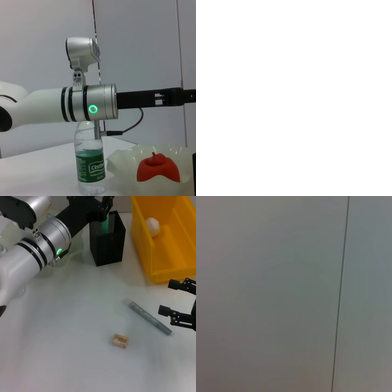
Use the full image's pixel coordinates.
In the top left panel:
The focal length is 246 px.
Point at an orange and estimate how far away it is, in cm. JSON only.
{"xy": [158, 167], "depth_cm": 48.6}
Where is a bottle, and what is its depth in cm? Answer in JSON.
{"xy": [91, 163], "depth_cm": 50.5}
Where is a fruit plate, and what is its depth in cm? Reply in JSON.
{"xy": [129, 157], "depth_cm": 60.6}
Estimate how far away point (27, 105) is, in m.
0.437
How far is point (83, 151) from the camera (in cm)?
50.9
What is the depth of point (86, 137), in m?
0.510
